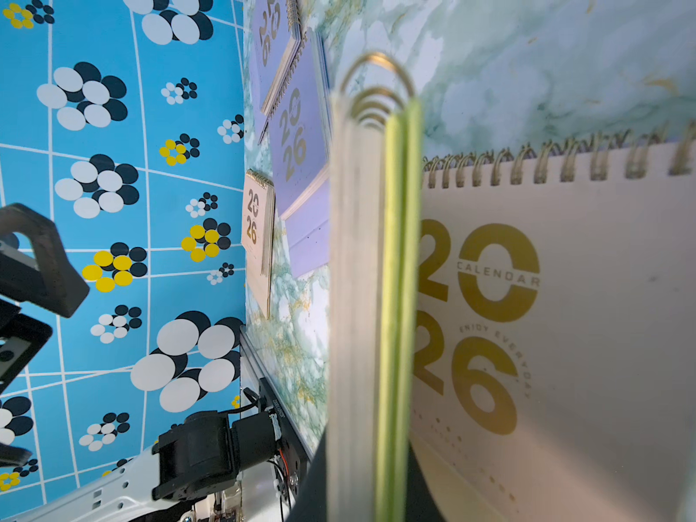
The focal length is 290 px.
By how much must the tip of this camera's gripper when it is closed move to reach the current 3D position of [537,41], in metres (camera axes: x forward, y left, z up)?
(0.025, -0.078, 0.137)

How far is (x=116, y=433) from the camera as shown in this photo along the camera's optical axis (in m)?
0.619

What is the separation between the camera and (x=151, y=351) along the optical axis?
623 mm

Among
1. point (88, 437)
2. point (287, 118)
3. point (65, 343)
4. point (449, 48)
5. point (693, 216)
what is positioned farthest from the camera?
point (88, 437)

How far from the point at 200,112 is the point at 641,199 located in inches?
27.33

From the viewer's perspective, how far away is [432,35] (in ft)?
0.555

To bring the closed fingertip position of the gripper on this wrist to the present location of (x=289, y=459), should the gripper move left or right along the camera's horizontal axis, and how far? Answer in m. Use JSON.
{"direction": "left", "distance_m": 0.077}

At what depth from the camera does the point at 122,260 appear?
0.571 metres

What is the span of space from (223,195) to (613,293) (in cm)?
67.3

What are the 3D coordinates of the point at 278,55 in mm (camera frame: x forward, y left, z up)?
(358, 85, 238)

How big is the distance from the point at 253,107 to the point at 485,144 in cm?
47.2

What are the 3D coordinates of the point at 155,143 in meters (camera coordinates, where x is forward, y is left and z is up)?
(0.567, 0.371, 0.213)

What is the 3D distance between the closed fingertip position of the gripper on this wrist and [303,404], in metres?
0.286

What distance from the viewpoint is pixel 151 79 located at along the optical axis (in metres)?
0.548

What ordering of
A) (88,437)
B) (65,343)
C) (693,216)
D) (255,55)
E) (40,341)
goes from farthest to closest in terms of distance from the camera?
(88,437)
(65,343)
(255,55)
(40,341)
(693,216)

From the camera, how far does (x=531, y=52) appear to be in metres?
0.124

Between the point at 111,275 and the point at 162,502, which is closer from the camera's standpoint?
the point at 162,502

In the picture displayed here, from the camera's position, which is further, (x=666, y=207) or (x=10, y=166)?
(x=10, y=166)

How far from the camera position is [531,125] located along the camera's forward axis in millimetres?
125

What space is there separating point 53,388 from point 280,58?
67.2 cm

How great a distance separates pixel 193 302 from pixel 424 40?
645 mm

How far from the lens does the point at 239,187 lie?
655 millimetres

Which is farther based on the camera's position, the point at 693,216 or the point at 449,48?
the point at 449,48

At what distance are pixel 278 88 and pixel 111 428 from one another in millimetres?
702

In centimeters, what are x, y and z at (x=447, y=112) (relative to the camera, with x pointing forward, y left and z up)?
(16.2, -5.6, 7.8)

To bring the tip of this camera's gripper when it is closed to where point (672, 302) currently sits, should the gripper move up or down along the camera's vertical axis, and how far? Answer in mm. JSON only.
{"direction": "up", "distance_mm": 39}

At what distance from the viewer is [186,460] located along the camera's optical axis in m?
0.363
